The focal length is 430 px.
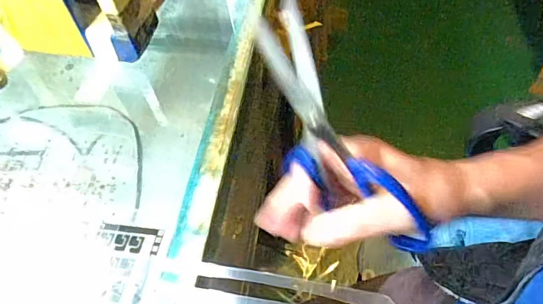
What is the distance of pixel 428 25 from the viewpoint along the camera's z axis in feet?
5.184

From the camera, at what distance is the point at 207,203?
31.1cm

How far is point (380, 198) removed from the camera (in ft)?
0.842

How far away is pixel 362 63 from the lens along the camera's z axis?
4.952ft

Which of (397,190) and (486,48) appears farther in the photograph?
(486,48)

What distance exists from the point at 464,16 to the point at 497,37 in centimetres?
18.0

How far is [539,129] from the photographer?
13.77 inches

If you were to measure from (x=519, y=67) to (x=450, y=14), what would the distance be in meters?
0.334

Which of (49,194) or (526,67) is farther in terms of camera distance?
(526,67)

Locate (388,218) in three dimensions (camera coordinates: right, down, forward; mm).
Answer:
(70, 40, 250)

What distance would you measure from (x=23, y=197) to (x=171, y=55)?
0.349 metres

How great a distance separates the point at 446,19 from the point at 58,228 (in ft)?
5.080

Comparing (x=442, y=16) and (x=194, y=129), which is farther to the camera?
(x=442, y=16)

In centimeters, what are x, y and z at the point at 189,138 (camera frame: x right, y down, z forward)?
(-9.8, -1.7, 54.8)

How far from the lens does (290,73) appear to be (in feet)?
0.764

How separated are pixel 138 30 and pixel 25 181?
14.3 centimetres

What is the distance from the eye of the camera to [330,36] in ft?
4.586

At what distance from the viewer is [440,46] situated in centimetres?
150.3

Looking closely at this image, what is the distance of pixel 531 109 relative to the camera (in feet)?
1.200

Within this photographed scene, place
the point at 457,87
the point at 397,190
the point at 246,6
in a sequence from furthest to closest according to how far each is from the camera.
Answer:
the point at 457,87 > the point at 246,6 > the point at 397,190

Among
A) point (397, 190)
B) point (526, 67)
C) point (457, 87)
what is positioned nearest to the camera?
point (397, 190)

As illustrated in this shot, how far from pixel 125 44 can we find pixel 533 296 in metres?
0.347

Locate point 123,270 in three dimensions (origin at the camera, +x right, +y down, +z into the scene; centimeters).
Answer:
(-9.9, 8.1, 31.4)
